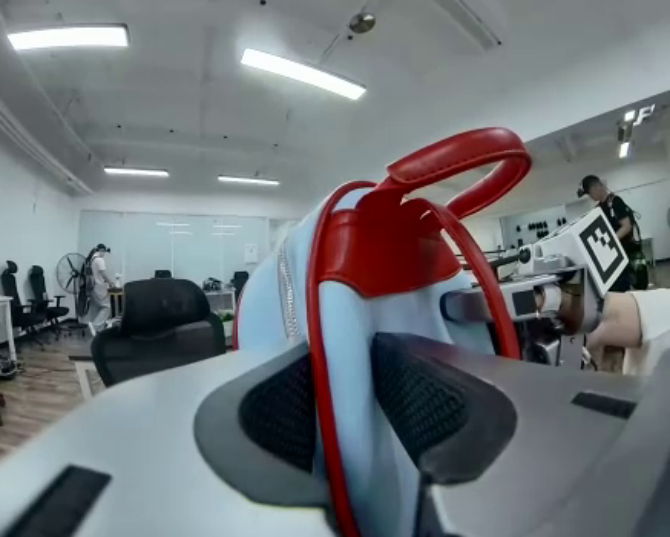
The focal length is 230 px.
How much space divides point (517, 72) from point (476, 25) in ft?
2.34

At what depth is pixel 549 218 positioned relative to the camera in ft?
19.17

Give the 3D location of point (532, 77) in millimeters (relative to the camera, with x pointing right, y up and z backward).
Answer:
(2096, 1926, -1387)

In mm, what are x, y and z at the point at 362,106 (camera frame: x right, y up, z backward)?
(434, 2734, -3287)

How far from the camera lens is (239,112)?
3312mm

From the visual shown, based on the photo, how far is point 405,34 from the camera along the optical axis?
1.73 m

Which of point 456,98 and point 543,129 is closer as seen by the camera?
point 543,129

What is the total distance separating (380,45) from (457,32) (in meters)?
0.95

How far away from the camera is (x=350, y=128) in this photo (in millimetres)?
3974

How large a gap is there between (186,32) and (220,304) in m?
4.68

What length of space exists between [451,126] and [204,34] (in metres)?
3.30

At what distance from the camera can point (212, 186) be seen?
199.46 inches

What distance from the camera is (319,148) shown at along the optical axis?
15.860 feet

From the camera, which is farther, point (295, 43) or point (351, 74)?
point (351, 74)

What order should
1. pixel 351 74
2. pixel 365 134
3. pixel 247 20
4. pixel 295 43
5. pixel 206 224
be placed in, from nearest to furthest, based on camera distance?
pixel 247 20
pixel 295 43
pixel 351 74
pixel 365 134
pixel 206 224

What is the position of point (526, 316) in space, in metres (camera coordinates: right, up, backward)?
(0.143, -0.043, -0.145)

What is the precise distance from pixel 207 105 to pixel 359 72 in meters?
2.55

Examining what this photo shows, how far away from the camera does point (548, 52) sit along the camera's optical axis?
112.4 cm

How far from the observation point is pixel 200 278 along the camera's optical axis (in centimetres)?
496.8

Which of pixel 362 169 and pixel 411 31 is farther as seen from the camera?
pixel 362 169

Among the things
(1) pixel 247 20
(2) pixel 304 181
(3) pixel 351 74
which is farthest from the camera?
(2) pixel 304 181

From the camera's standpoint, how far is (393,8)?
1.39 metres

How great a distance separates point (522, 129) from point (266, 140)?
4.62m
